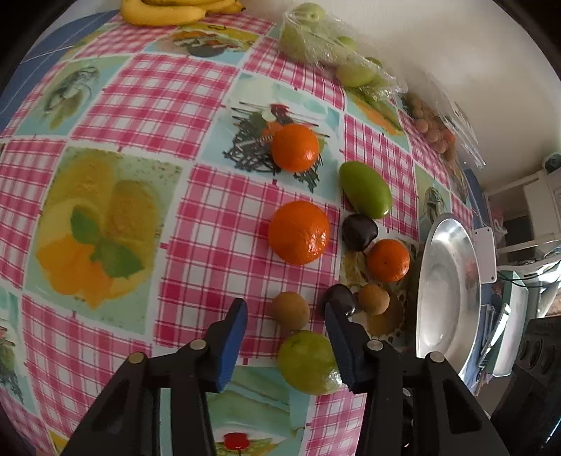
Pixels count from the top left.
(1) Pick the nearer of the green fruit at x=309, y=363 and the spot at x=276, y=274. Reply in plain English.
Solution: Looks like the green fruit at x=309, y=363.
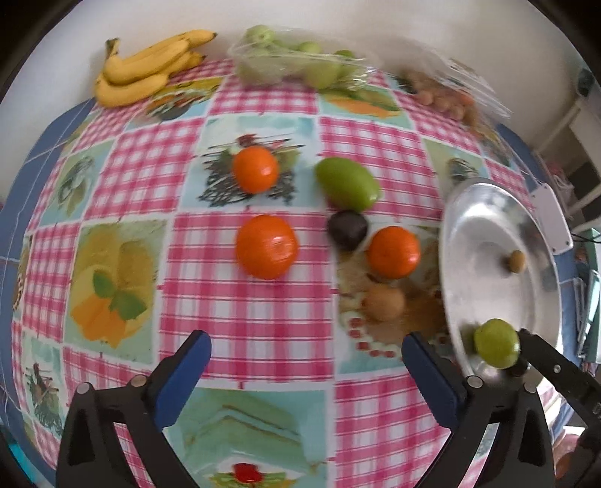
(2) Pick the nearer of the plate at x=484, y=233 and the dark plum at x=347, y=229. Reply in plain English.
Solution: Looks like the dark plum.
